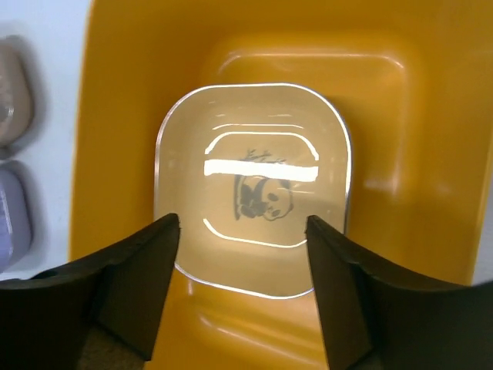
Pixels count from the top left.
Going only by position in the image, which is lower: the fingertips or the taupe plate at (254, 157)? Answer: the fingertips
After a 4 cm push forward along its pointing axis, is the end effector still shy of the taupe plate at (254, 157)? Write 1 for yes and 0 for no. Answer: 1
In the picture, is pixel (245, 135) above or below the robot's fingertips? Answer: above
